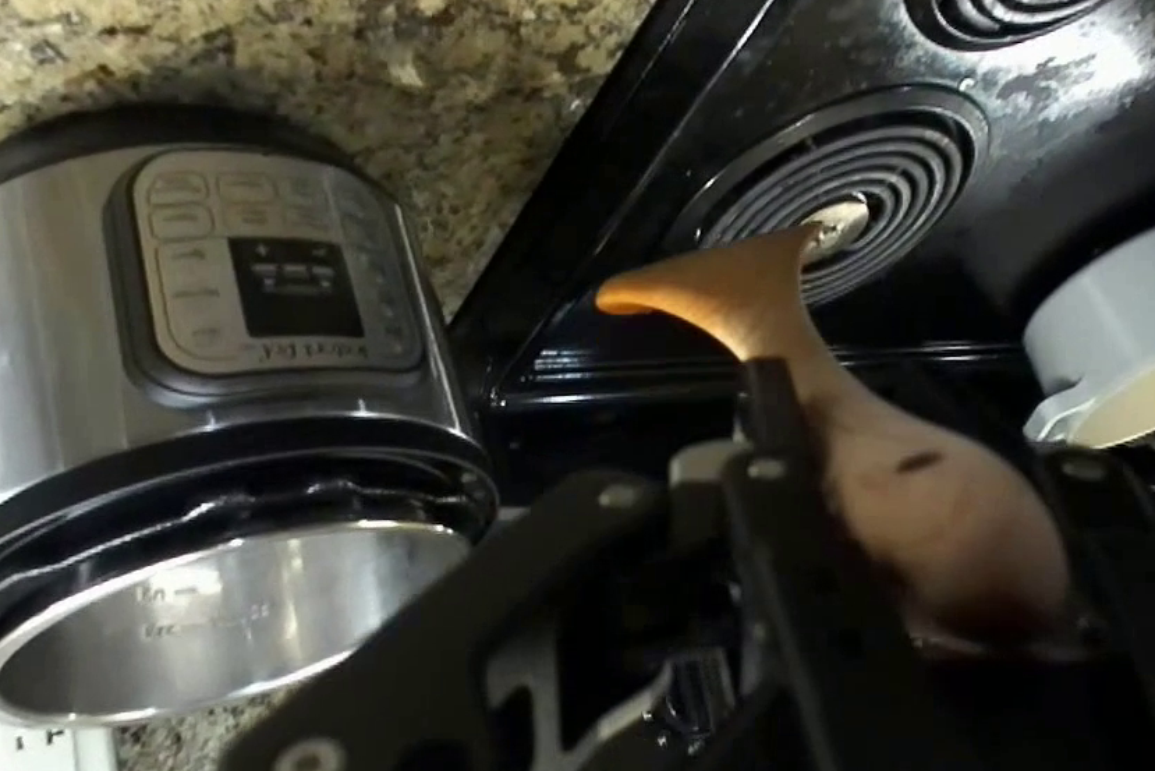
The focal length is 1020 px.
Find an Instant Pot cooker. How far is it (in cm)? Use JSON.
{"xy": [166, 382], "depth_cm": 36.0}
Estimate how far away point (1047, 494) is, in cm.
12.4
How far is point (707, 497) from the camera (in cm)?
12.9
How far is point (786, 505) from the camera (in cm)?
11.8
